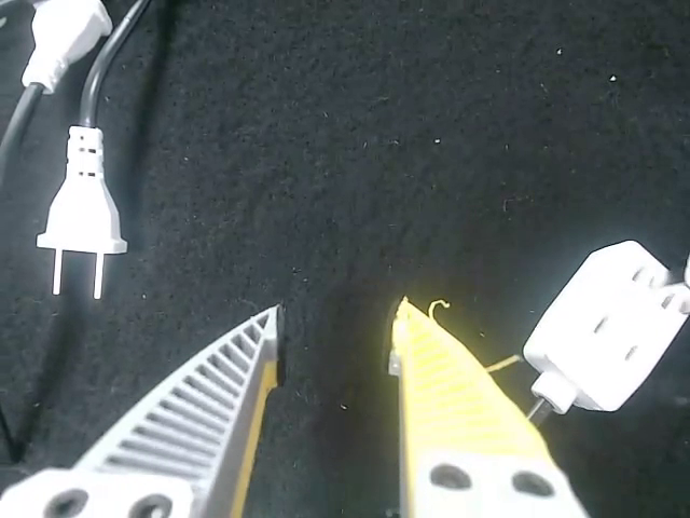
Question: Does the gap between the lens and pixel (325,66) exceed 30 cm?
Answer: No

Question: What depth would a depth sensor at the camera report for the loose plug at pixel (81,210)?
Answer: 14.7 cm

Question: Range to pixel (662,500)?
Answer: 15.3 cm

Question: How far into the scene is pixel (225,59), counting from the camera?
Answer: 18.0 cm

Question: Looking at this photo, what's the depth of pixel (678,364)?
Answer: 16.3 cm

